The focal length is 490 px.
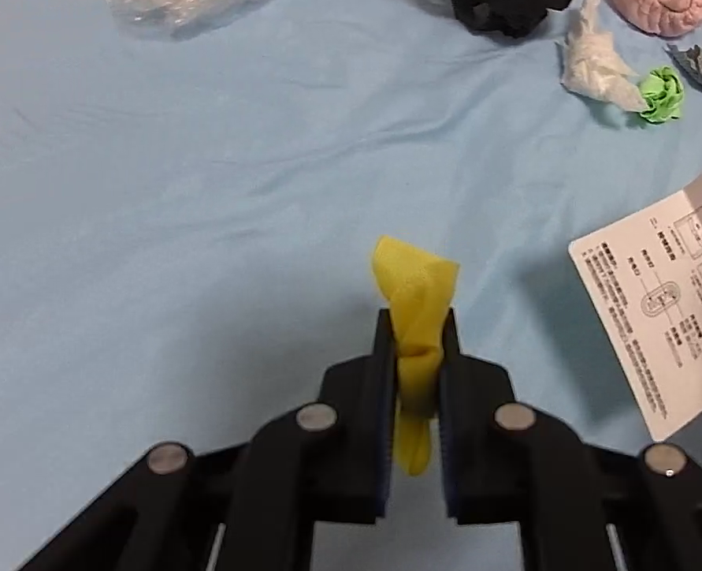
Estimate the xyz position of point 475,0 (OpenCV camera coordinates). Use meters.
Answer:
(0.079, -0.187, 0.272)

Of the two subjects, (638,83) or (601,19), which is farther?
(601,19)

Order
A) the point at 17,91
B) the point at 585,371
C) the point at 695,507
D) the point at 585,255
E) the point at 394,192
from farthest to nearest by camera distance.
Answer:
the point at 17,91 > the point at 394,192 > the point at 585,371 > the point at 585,255 > the point at 695,507

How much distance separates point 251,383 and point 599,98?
0.255m

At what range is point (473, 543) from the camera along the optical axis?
0.614 ft

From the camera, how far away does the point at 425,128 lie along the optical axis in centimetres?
25.6

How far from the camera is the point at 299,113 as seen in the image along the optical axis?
0.846 feet

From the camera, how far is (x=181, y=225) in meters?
0.234

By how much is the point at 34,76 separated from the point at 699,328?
0.421 metres

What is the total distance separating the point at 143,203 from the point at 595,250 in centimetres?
21.8

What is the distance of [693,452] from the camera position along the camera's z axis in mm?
194

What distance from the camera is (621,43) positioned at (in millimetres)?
291

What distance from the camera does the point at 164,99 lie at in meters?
0.261

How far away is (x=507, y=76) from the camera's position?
0.271m

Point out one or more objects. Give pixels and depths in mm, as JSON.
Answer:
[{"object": "yellow wrapper", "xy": [414, 300], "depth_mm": 109}, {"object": "blue bed sheet", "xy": [99, 205], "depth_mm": 237}]

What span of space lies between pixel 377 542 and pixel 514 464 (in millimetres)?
143

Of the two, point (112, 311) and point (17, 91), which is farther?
point (17, 91)

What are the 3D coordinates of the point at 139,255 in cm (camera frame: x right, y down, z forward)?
(-10.8, -1.1, 22.9)
